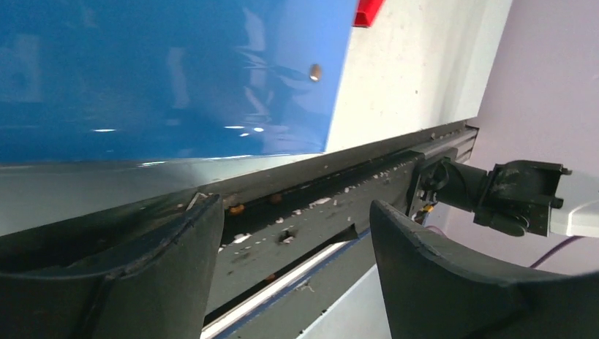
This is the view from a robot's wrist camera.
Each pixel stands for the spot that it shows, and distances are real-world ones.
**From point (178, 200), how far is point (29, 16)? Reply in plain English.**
The distance is about 8.0 cm.

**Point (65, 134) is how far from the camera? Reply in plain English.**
I'd say 7.9 cm.

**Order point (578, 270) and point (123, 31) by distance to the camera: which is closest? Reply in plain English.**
Should be point (123, 31).

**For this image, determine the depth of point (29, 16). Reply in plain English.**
Somewhere near 6.8 cm.

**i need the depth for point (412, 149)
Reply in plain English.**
About 41.4 cm.

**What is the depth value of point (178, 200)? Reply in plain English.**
I'd say 13.3 cm.

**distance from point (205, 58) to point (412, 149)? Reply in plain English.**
Approximately 35.9 cm.

